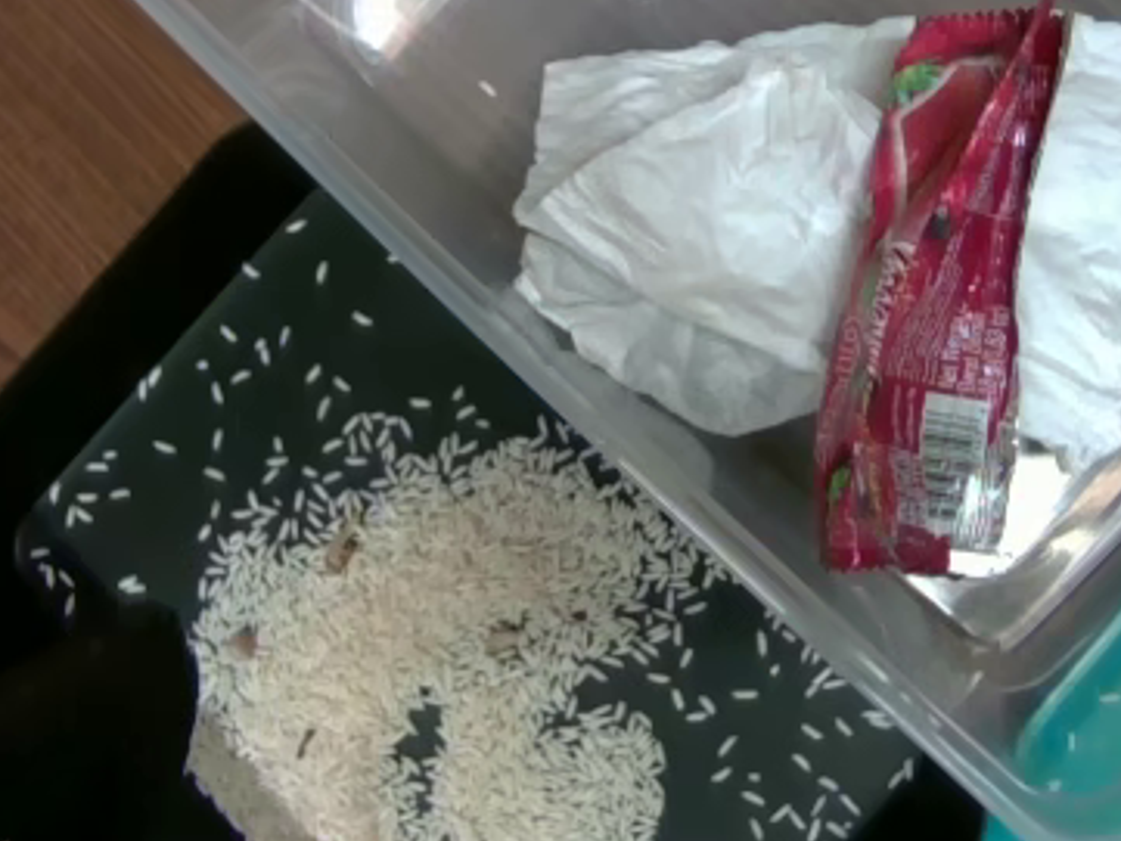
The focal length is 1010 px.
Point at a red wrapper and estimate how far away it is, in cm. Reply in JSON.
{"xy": [914, 426], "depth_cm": 23.9}
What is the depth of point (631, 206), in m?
0.233
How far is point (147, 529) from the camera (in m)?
0.312
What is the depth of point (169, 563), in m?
0.310
